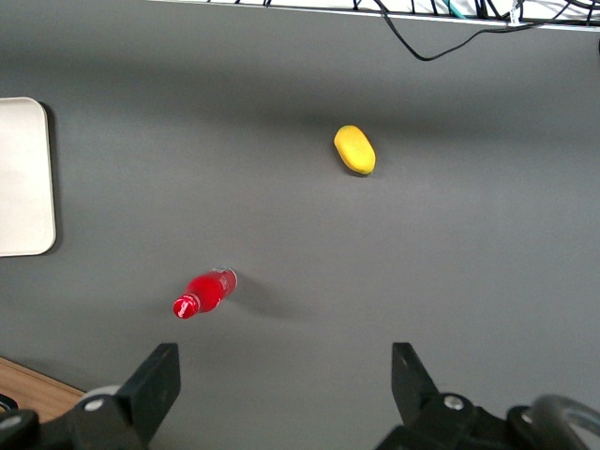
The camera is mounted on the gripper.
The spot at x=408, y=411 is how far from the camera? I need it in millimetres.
Its depth is about 121 mm.
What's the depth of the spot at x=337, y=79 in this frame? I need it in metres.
0.613 m, roughly.
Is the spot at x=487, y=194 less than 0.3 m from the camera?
Nope.
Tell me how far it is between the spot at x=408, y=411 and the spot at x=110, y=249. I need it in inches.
About 25.0 in.
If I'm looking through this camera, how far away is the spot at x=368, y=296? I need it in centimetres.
About 63.6 cm from the camera.
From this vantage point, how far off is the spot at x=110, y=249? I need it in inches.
That's 25.2 in.
